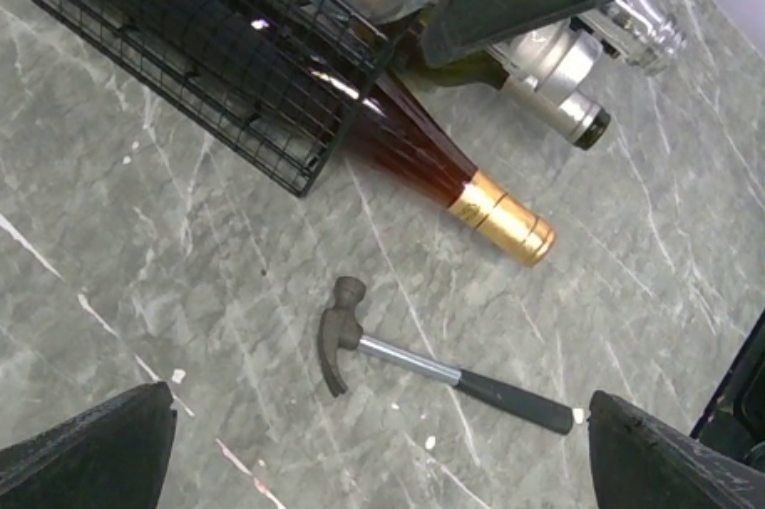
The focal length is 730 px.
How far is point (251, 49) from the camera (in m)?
0.373
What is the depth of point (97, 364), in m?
0.352
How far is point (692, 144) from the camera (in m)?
0.586
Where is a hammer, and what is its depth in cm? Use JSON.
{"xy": [343, 334], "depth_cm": 39.4}
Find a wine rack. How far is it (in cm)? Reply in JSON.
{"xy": [283, 141], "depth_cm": 42.5}
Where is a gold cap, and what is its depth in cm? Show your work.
Position in the image: (486, 208)
Edge pixels: (464, 190), (545, 254)
Span in pixels = √((545 - 464)² + (254 - 190)²) = 103 px
Actual span ≈ 6.1 cm
Depth = focal length × actual span / span in pixels = 730 × 6.1 / 103 = 43.2 cm
